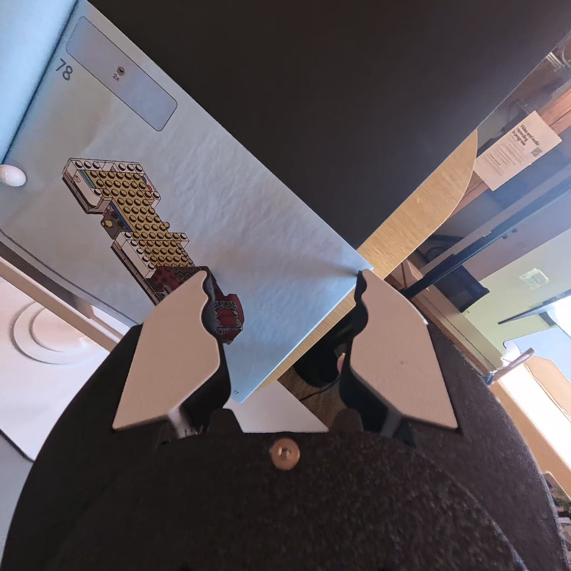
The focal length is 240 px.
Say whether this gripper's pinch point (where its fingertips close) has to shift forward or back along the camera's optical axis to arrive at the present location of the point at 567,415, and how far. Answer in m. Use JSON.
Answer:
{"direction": "forward", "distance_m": 0.118}

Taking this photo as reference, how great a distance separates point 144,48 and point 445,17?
0.451 ft

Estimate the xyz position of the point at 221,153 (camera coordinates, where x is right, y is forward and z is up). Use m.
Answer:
(-0.033, 0.123, 0.068)

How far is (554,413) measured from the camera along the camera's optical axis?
9.92 inches

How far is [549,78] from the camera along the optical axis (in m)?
2.72

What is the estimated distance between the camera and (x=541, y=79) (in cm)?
280.2

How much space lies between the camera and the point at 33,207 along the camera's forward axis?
0.12 metres

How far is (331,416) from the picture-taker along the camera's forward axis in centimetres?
142.7

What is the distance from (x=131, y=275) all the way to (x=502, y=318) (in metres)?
5.03

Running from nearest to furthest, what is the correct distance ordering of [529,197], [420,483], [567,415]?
[420,483], [567,415], [529,197]

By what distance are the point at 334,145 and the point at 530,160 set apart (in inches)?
95.66

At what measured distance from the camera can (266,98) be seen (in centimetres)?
11.6

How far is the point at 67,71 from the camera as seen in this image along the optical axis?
0.11 metres

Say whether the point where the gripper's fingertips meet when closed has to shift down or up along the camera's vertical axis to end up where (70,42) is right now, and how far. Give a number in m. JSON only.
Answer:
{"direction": "up", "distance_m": 0.099}

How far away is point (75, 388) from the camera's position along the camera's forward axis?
0.783 ft

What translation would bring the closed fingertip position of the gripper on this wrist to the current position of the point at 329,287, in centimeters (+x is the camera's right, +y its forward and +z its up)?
(2.6, -0.1, -1.0)

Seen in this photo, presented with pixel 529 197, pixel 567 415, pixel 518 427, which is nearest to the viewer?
pixel 518 427

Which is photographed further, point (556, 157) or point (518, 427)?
point (556, 157)

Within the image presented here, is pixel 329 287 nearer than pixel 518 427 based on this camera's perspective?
Yes

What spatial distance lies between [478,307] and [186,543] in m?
4.88

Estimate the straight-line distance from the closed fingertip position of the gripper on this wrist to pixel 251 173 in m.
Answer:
0.06

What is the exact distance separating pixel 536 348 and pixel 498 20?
1.170 ft

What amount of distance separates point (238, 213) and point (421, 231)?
0.11 metres

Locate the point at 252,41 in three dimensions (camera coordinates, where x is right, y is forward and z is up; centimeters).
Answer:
(-1.5, 10.9, 11.1)

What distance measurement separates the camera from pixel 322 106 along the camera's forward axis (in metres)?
0.12

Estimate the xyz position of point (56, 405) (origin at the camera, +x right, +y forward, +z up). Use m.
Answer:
(-0.214, 0.223, -0.112)
